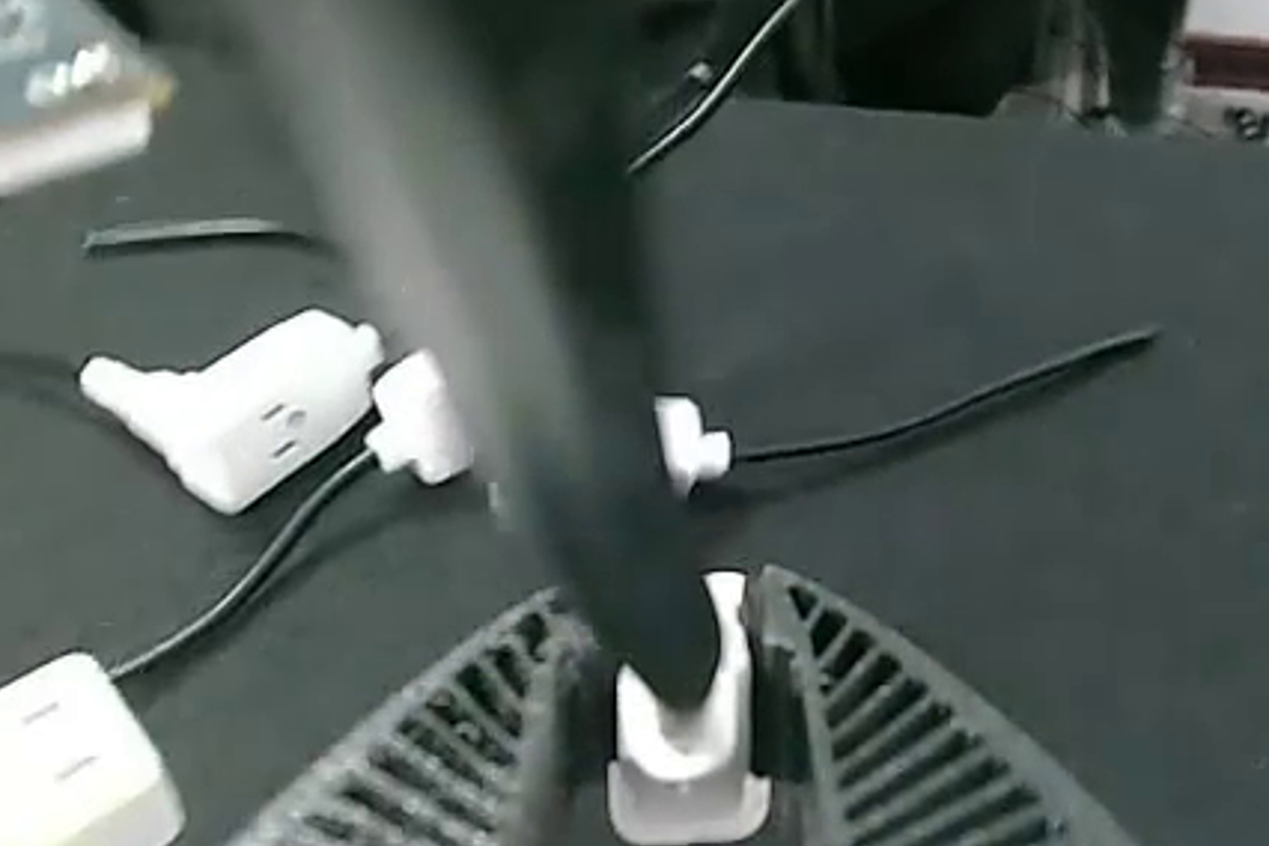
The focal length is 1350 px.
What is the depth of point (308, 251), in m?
0.386
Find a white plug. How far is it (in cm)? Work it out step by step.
Location: (236, 424)
Endpoints: (229, 355), (260, 495)
Span in the image = √((260 − 229)² + (495 − 355)²) = 143 px
Real span ≈ 3.4 cm
Depth = focal length × real span / span in the image = 1350 × 3.4 / 143 = 32.1 cm
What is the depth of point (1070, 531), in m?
0.310
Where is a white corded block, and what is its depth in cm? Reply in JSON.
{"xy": [46, 775], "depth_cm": 20.9}
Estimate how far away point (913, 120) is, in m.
0.416
